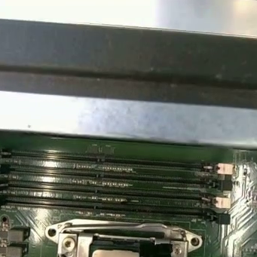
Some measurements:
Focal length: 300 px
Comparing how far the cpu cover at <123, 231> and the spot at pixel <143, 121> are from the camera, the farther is the cpu cover at <123, 231>.
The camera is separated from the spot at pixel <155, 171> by 0.20 metres.
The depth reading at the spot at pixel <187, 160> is 0.20 metres.
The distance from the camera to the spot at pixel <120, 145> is 0.20 metres.
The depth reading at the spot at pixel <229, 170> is 0.18 metres.
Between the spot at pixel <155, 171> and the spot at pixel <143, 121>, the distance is 0.15 metres.
